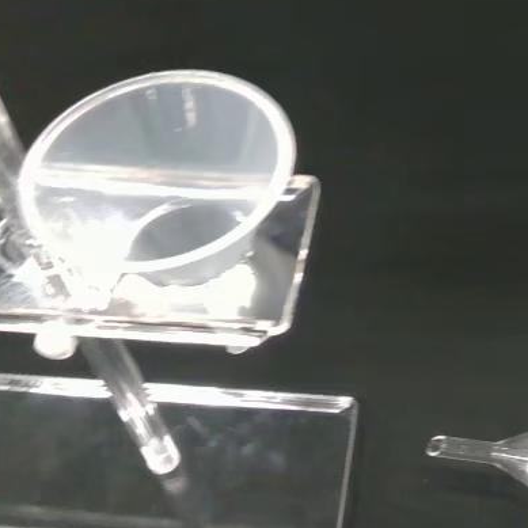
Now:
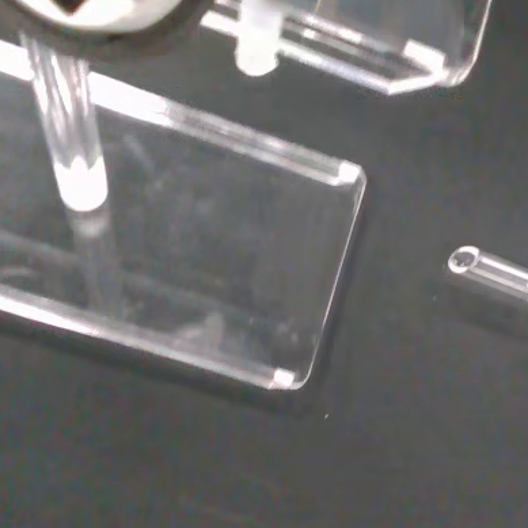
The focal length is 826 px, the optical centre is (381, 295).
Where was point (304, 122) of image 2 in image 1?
[309, 376]
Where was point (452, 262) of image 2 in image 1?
[429, 449]
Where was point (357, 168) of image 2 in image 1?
[350, 398]
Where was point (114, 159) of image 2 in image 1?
[182, 434]
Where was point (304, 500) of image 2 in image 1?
out of view
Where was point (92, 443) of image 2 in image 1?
out of view
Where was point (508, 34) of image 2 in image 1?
[448, 278]
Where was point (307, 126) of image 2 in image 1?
[312, 378]
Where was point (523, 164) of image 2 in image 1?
[475, 365]
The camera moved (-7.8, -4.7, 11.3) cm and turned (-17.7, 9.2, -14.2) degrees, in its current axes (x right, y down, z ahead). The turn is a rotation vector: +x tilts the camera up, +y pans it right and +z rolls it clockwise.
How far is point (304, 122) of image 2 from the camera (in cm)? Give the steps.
Same point in image 1: (309, 376)
Lens distortion: small
Without the rotation = (309, 376) rotated by (17.7, -9.2, 14.2) degrees = (183, 80)
Shift in x = 183 - 304 = -121 px
Pixels from centre = 183 - 381 = -198 px
Depth = (focal length × move right - pixels from centre × move ahead) / shift = (826 × (-7.8) - (-198) × 11.3) / (-121) = (-6442.8 - (-2237.4)) / (-121) = -4205.4 / (-121) = 34.8 cm
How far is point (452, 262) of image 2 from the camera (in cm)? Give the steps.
Same point in image 1: (429, 449)
Lens distortion: small
Without the rotation = (429, 449) rotated by (17.7, -9.2, 14.2) degrees = (289, 184)
Shift in x = 289 - 452 = -163 px
Pixels from centre = 289 - 381 = -92 px
Depth = (focal length × move right - pixels from centre × move ahead) / shift = (826 × (-7.8) - (-92) × 11.3) / (-163) = (-6442.8 - (-1039.6)) / (-163) = -5403.2 / (-163) = 33.1 cm
